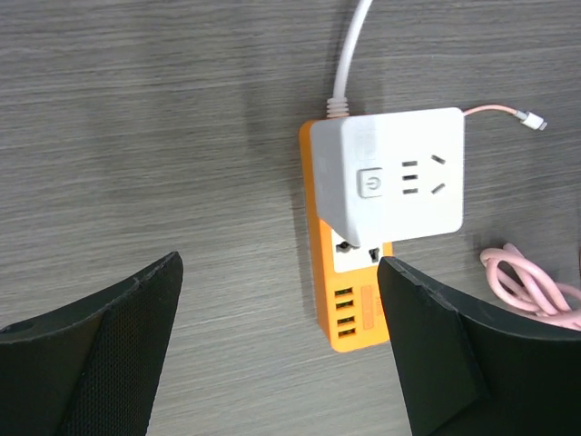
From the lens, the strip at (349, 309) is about 24.2 centimeters away.
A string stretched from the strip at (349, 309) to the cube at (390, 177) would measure 11.4 centimeters.
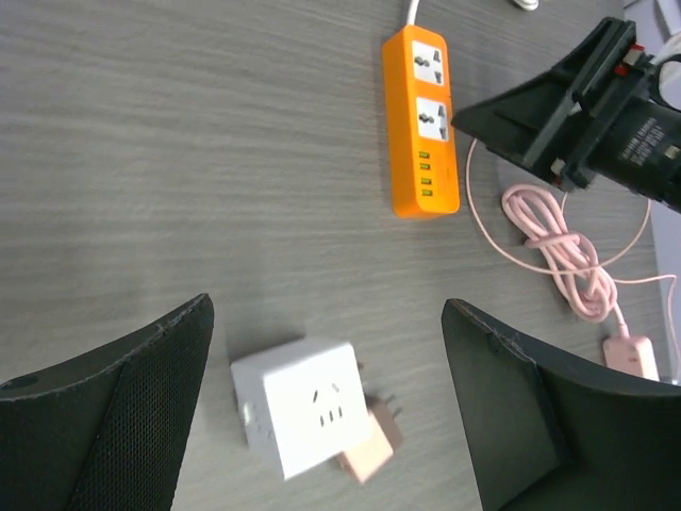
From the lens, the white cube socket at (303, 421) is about 22.8 centimeters away.
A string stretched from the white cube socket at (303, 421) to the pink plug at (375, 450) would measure 8.7 centimeters.
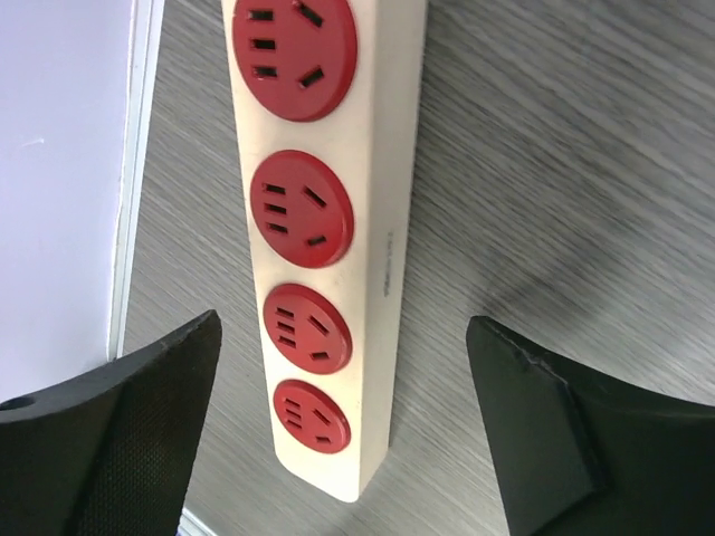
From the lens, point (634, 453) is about 6.5 centimeters away.
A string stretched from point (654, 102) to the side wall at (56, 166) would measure 24.9 centimeters.
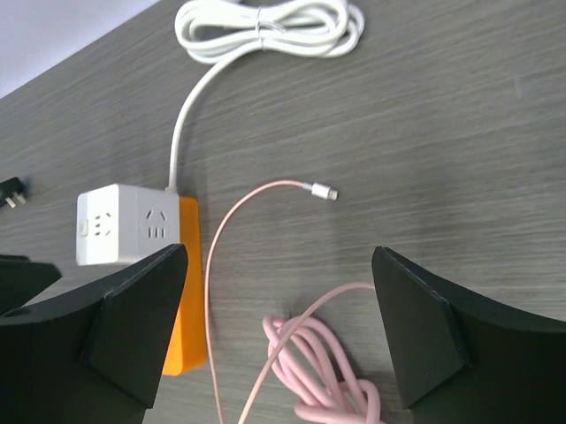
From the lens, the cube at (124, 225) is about 25.6 centimeters away.
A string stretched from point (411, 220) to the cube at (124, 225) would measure 20.6 centimeters.
